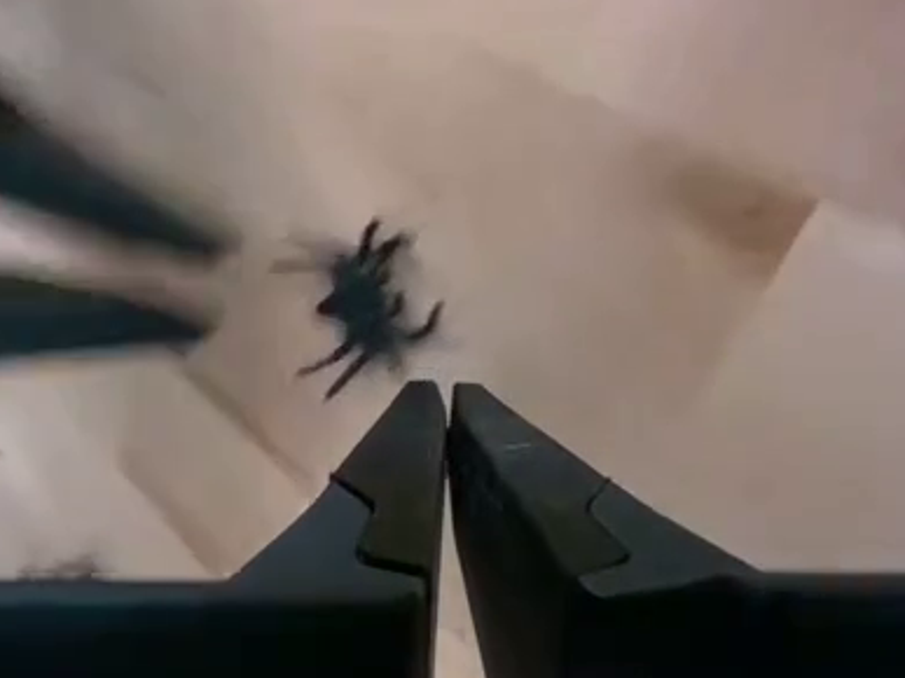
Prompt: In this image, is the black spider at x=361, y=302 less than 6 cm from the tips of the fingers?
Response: yes

